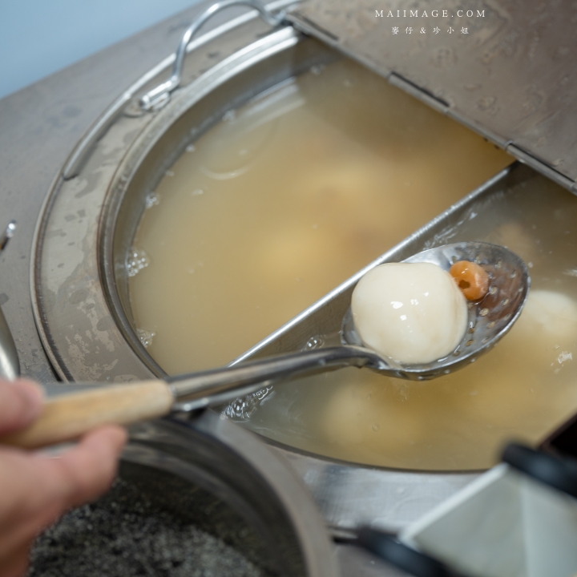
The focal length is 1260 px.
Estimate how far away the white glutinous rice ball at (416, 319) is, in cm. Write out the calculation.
Opposite edges: (350, 311), (467, 311)
Actual span ≈ 6.1 cm
Span in the image = 467 - 350 = 117 px
Depth = focal length * actual span / span in the image = 1260 * 6.1 / 117 = 65.7 cm
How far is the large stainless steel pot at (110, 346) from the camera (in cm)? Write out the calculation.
Opposite edges: (232, 29), (398, 532)
Actual span ≈ 30.1 cm
Span in the image = sqrt((398 - 232)^2 + (532 - 29)^2) = 530 px
Depth = focal length * actual span / span in the image = 1260 * 30.1 / 530 = 71.6 cm
